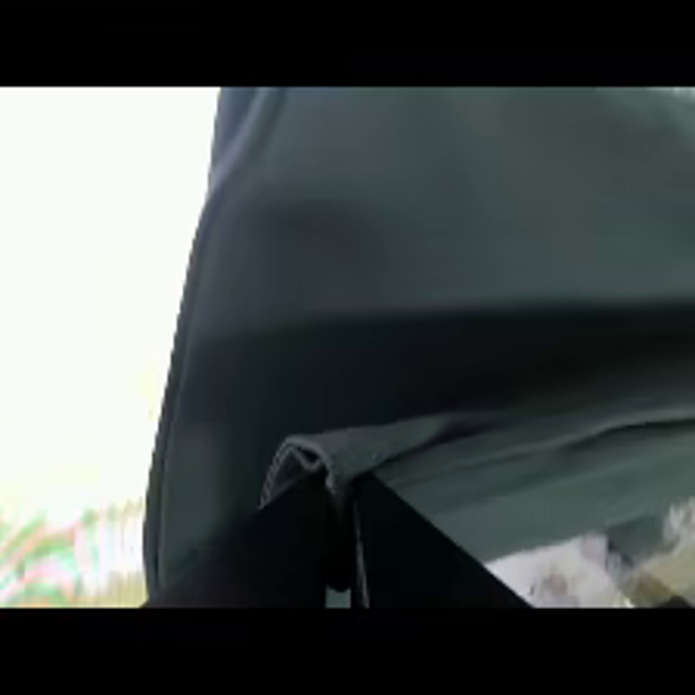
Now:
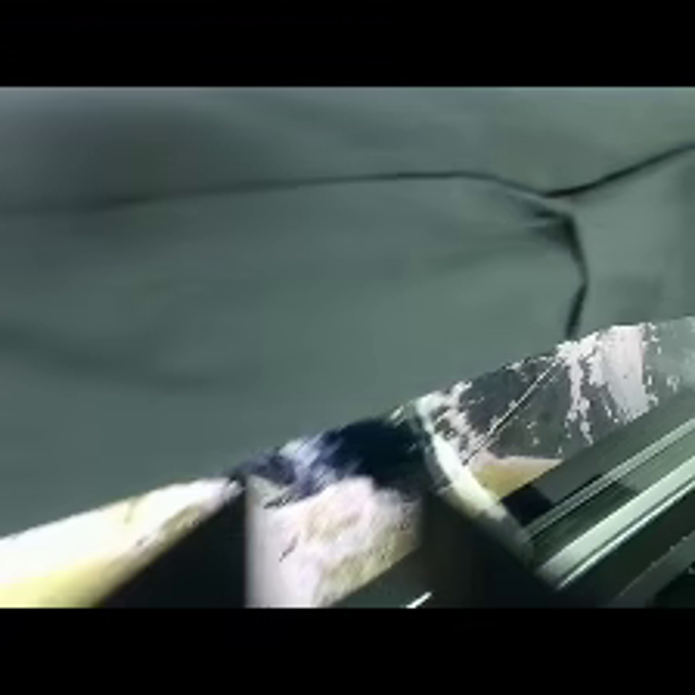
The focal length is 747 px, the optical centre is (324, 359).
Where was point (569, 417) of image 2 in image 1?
out of view
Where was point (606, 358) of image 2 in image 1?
out of view
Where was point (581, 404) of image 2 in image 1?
out of view
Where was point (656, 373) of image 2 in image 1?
out of view
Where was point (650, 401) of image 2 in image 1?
out of view
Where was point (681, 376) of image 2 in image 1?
out of view
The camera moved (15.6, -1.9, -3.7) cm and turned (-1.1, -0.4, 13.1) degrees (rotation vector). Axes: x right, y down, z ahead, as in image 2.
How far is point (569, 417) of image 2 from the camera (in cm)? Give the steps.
Match in image 1: out of view, so can't triangulate
Estimated depth ~ 57.4 cm
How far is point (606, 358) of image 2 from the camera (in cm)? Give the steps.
Match in image 1: out of view, so can't triangulate
Estimated depth ~ 58.6 cm
